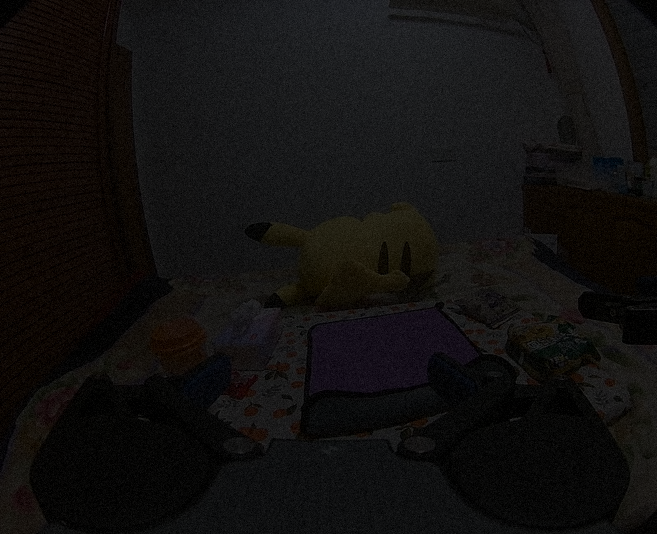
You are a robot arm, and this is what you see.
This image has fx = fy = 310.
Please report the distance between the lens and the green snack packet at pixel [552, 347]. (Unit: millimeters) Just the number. 374
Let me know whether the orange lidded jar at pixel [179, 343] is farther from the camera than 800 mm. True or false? false
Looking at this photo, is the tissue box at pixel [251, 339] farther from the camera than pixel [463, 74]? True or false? false
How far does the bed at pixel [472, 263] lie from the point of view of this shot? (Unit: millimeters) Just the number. 979
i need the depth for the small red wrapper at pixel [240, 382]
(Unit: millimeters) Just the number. 458
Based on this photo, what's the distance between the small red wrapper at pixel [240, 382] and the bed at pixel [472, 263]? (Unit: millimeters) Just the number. 852
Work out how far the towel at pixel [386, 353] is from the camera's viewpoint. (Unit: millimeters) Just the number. 512
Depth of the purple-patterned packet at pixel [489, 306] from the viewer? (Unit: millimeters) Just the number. 574
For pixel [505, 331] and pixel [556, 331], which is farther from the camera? pixel [505, 331]
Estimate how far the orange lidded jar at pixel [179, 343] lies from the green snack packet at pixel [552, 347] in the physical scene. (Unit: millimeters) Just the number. 535
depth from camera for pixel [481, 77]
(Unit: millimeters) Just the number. 1508
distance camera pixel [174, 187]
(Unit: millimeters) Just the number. 1723
